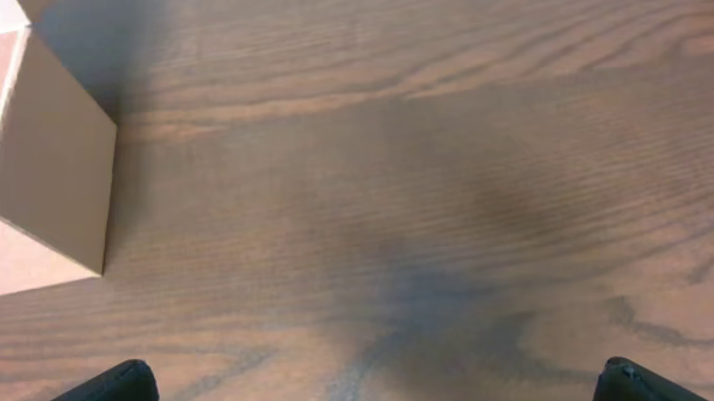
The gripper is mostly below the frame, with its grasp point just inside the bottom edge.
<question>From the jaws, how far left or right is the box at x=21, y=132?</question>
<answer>left 7.8 inches</answer>
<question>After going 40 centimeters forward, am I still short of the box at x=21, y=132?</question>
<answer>no</answer>
